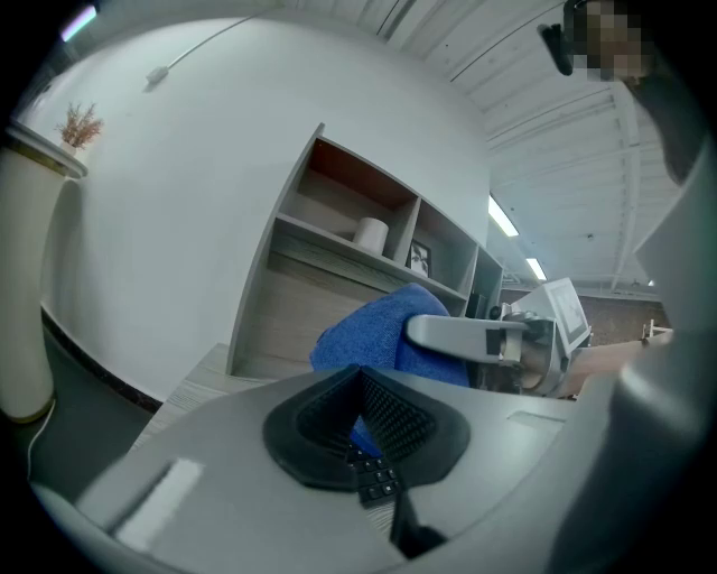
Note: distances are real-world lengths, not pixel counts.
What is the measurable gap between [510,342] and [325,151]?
49.2cm

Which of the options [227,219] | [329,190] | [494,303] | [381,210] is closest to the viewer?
[227,219]

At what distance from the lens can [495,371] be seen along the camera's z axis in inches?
5.02

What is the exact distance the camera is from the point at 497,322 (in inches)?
4.18

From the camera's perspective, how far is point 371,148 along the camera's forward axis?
0.538 metres

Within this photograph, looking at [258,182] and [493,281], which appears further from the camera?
[493,281]

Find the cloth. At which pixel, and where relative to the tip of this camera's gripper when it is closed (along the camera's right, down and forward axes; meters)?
[364, 331], offset (-0.002, -0.016, 0.023)

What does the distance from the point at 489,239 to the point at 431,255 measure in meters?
3.549

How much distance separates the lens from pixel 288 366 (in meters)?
0.408

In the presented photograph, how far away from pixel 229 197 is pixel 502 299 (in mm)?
6542

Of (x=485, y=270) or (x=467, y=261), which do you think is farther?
(x=485, y=270)

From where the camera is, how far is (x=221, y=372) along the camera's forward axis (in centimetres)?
26.5

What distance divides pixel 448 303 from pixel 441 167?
0.647m

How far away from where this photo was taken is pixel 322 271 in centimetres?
47.2

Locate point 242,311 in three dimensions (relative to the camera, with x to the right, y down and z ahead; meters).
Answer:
(-0.215, 0.049, 0.277)

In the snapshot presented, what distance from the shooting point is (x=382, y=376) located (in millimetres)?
95

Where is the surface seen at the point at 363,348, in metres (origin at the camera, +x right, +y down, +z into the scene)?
(0.004, 0.049, 0.124)

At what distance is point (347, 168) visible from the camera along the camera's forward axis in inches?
15.51
